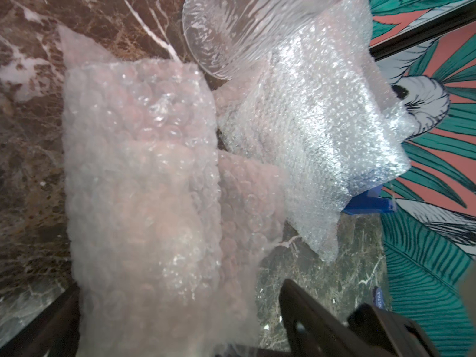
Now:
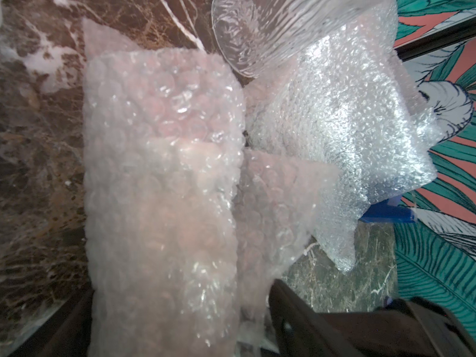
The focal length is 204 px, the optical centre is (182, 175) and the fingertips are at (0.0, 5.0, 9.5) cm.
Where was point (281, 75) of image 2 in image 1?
[252, 76]
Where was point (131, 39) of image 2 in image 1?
[105, 48]
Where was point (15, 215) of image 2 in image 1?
out of view
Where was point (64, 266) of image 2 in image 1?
[40, 261]
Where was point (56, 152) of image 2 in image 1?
[30, 156]
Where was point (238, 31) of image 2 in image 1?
[207, 36]
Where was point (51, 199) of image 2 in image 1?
[27, 199]
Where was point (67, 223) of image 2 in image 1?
[43, 220]
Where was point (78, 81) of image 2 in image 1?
[51, 89]
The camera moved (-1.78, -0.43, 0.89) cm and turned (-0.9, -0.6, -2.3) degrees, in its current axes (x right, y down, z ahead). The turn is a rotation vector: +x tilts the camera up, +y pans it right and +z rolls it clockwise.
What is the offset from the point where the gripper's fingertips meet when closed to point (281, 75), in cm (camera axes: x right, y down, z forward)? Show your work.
Match in image 1: (252, 76)
Lens distortion: small
With the camera's turn undone = (252, 76) rotated by (0.9, 0.6, 2.3) degrees = (259, 75)
Shift in x = 259 - 281 = -22 px
Pixels from centre = 259 - 182 = 77 px
Depth = (focal length * move right - pixels from centre * move ahead) / shift = (204 * (-1.78) - 77 * 0.89) / (-22) = (-363.12 - 68.53) / (-22) = -431.65 / (-22) = 19.6 cm
Right of the camera ~ 9.5 cm
Down from the camera ~ -9.0 cm
Offset = (right, down, depth) - fingertips = (9.5, -9.0, 19.6) - (0.0, 5.0, 9.5) = (9.5, -14.0, 10.1) cm
Would the fingertips close on that exact spot? no
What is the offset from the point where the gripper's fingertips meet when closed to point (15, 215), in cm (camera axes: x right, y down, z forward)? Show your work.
Match in image 1: out of view, so can't triangulate
Depth by eye ~ 9.6 cm
Right of the camera = (x - centre x) * depth / focal length = (15 - 182) * 9.6 / 204 = -7.9 cm
Down from the camera = (y - centre y) * depth / focal length = (215 - 175) * 9.6 / 204 = 1.9 cm
Offset = (right, down, depth) - fingertips = (-7.9, 1.9, 9.6) - (0.0, 5.0, 9.5) = (-7.9, -3.1, 0.1) cm
Would the fingertips close on that exact spot? no
